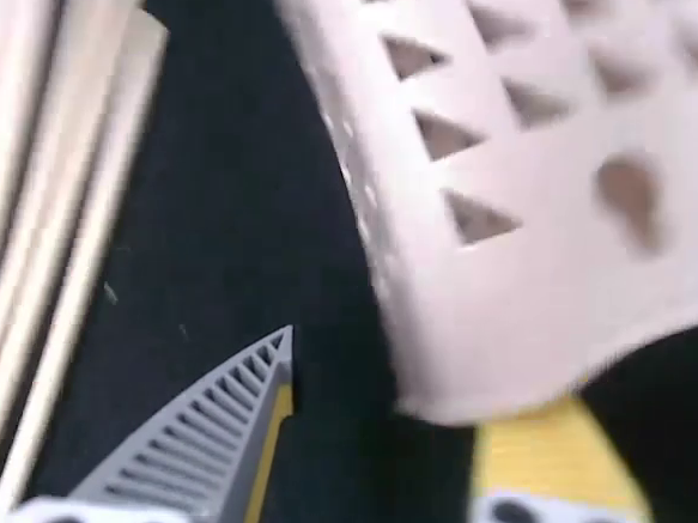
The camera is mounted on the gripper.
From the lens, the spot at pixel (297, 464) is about 15.6 centimetres away.
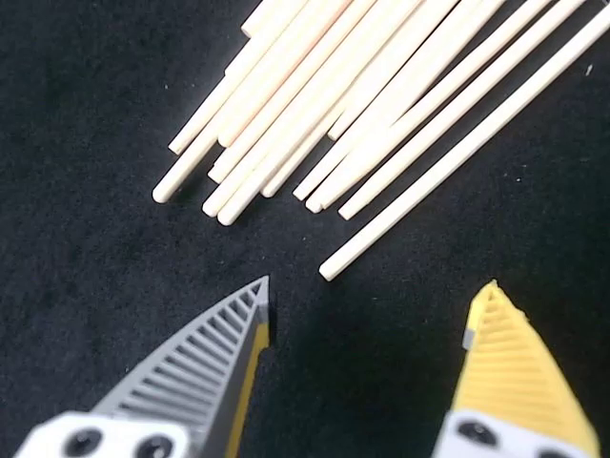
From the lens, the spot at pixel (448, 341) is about 13.7 centimetres away.
